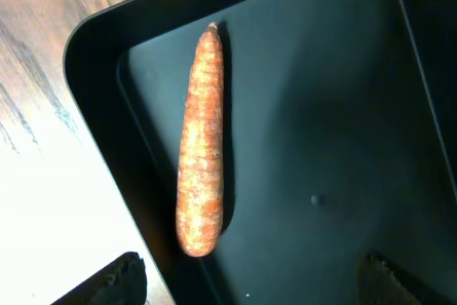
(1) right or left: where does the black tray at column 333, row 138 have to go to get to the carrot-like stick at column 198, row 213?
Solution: left
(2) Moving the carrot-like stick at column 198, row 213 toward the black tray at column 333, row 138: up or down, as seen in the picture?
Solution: up
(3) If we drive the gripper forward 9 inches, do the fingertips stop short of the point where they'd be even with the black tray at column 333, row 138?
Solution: no
